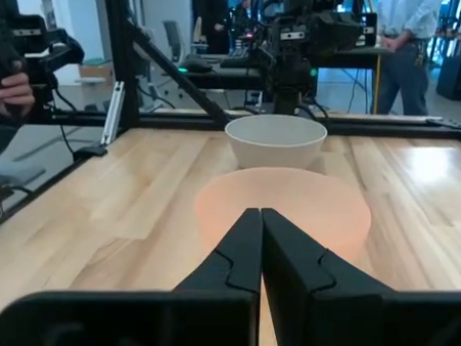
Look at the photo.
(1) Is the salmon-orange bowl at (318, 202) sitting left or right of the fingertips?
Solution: right
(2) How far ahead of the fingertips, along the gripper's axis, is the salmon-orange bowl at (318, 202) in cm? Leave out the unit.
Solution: 23.9
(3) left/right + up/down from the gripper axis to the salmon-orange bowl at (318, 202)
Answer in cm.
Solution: right 8.5 and down 11.6
